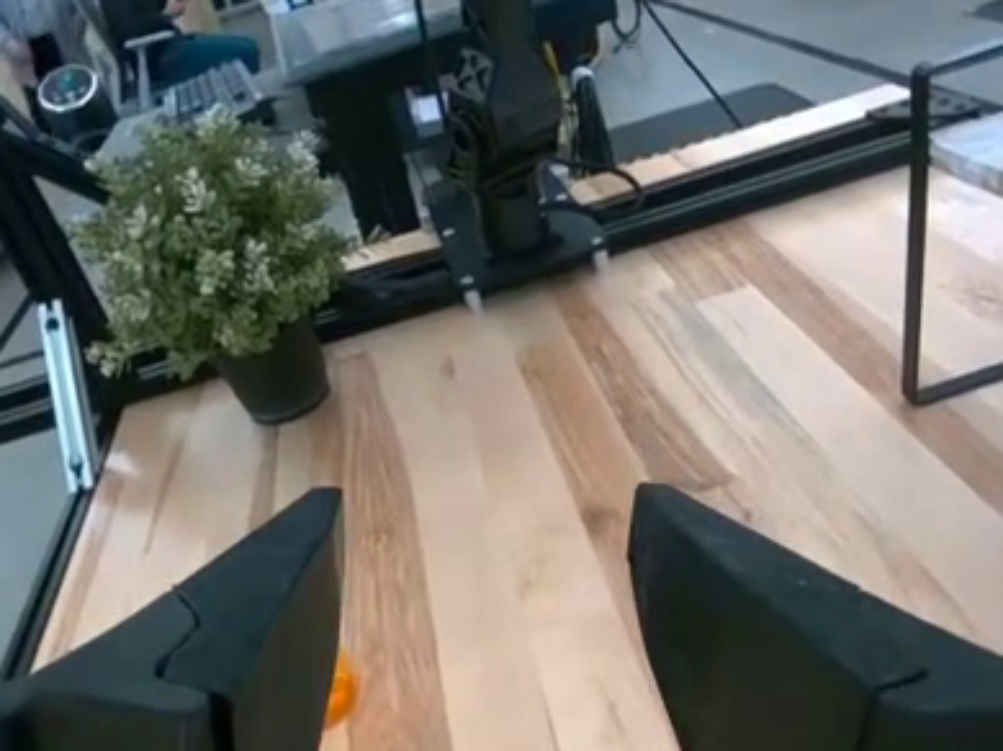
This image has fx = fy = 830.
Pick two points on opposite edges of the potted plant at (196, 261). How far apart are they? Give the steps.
Actual span ≈ 17.4 cm
Edges: (78, 246), (339, 280)
Span in the image = √((339 − 78)² + (280 − 246)²) = 263 px
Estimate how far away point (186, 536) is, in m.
0.536
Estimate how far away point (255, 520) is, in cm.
52.7
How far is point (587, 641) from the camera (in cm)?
38.0
